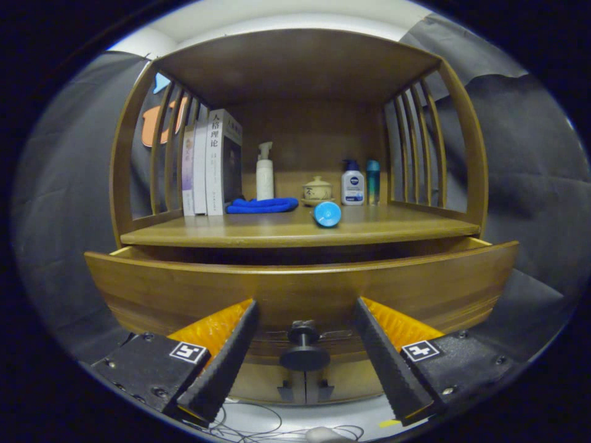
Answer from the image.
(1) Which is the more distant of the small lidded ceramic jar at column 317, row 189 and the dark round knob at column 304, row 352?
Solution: The small lidded ceramic jar.
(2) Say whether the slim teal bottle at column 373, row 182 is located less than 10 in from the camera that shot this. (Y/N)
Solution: N.
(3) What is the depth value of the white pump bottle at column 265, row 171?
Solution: 483 mm.
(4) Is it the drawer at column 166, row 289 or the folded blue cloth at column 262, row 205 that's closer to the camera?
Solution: The drawer.
